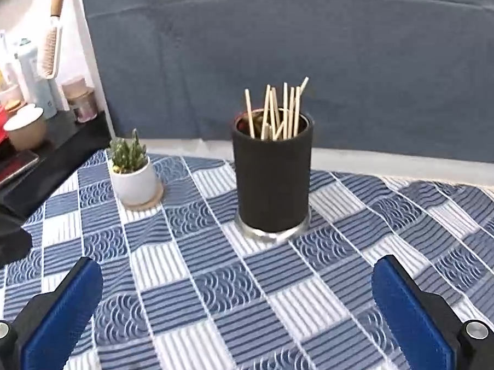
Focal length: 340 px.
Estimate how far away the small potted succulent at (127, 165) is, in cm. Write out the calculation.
Physical span ≈ 12.0 cm
Edge pixels: (116, 138), (144, 204)
Apparent span = √((144 - 116)² + (204 - 138)²) = 72 px
Depth = focal length · physical span / apparent span = 340 · 12.0 / 72 = 56.7 cm
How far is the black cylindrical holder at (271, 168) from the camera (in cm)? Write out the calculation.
Physical span ≈ 10.2 cm
Edge pixels: (236, 174), (310, 175)
Apparent span = √((310 - 236)² + (175 - 174)²) = 74 px
Depth = focal length · physical span / apparent span = 340 · 10.2 / 74 = 46.9 cm
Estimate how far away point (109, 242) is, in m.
0.501
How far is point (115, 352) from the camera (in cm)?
33.8
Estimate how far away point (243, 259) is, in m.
0.456
